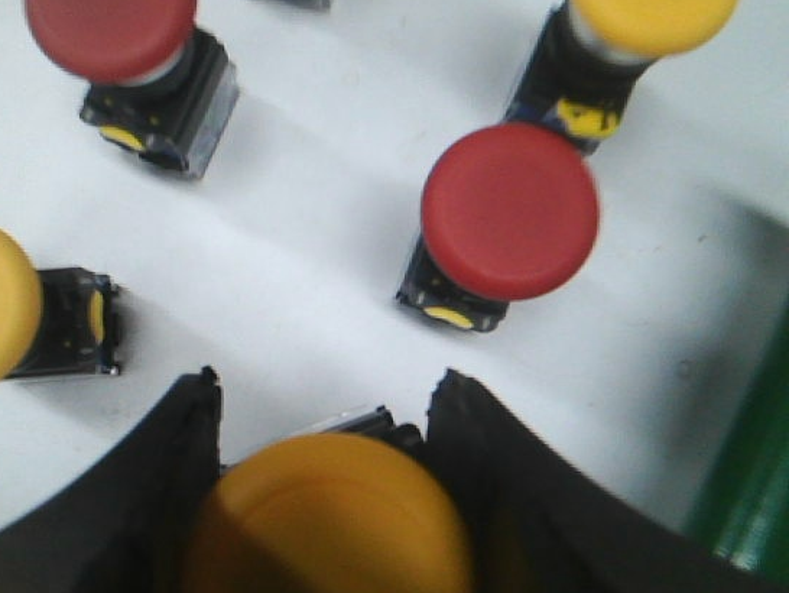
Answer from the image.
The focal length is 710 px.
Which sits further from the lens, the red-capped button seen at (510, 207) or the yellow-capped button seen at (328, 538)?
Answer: the red-capped button
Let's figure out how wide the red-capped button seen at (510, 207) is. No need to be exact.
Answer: 4 cm
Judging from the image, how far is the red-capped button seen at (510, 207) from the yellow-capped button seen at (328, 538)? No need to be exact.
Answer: 8 cm
